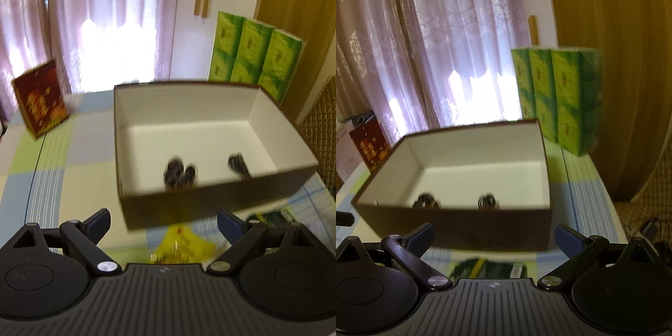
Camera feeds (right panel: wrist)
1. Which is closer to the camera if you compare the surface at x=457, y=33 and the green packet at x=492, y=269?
the green packet at x=492, y=269
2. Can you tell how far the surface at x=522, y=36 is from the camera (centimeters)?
111.7 cm
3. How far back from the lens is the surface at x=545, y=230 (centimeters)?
24.8 cm
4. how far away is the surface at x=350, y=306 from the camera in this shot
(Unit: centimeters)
3.1 cm
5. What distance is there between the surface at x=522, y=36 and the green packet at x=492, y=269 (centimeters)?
137.9 cm
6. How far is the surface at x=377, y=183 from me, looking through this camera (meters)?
0.348 m
